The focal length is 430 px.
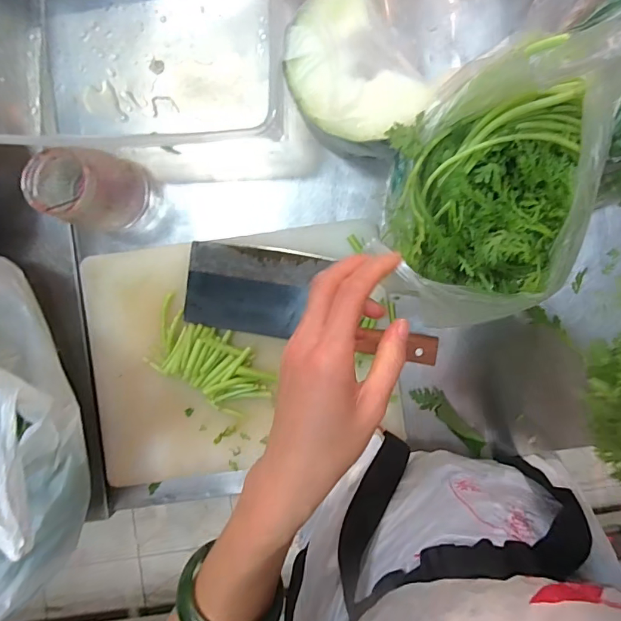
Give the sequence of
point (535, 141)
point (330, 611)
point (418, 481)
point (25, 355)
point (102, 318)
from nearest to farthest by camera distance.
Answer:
point (535, 141) → point (330, 611) → point (418, 481) → point (25, 355) → point (102, 318)

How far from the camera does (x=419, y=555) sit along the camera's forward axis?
0.346m

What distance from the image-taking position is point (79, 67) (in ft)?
1.703

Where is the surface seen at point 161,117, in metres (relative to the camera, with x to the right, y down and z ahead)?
(-0.175, -0.235, 0.512)

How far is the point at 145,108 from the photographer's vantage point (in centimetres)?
51.3

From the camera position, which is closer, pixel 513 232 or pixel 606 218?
pixel 513 232

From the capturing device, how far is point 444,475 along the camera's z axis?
0.417m

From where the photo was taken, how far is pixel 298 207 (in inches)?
20.05

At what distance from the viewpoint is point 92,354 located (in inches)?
22.31

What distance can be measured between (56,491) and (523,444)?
0.493m

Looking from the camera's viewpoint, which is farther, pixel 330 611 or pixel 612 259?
pixel 612 259

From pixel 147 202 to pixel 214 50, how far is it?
197mm

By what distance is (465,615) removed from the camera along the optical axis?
24.2cm

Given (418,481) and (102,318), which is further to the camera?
(102,318)

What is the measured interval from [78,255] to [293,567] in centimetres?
42.8

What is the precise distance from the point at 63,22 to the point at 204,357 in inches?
17.19

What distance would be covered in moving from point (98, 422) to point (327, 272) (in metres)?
0.428

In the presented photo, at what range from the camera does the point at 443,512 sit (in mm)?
377

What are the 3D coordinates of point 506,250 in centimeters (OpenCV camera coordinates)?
(16.9, -5.2, 34.2)

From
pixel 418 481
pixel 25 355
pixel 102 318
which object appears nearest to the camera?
pixel 418 481

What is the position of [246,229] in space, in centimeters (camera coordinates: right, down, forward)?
(-7.4, -10.3, 52.9)

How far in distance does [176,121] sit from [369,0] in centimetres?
26.4

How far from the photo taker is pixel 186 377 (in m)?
0.525
